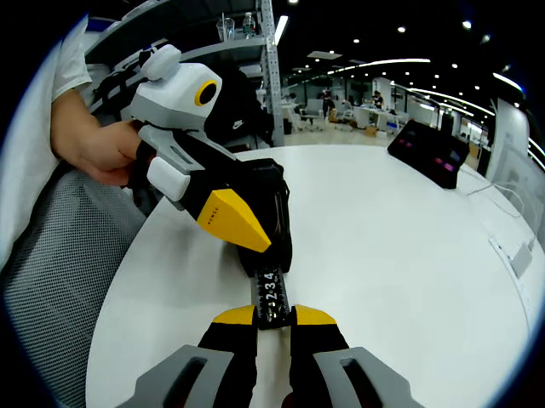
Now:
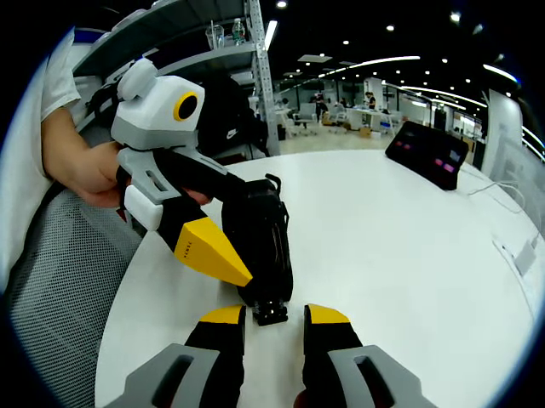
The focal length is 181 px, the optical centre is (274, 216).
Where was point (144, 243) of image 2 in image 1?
[148, 222]
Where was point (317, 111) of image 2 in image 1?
[324, 108]
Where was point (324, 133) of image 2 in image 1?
[330, 130]
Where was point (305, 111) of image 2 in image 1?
[312, 107]
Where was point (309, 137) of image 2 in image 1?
[315, 132]
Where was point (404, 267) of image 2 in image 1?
[399, 256]
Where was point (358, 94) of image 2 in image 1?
[367, 93]
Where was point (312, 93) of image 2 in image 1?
[320, 90]
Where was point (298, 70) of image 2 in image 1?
[307, 65]
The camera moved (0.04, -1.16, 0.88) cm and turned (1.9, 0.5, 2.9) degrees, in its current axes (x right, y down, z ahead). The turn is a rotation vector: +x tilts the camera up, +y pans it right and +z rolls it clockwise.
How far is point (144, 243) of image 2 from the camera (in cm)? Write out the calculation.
Same point in image 1: (148, 222)
Lens distortion: too large to triangulate
Depth by eye ≈ 23.7 cm
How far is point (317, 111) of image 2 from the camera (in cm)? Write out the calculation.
Same point in image 1: (324, 108)
Lens distortion: too large to triangulate
Depth by eye ≈ 441.7 cm
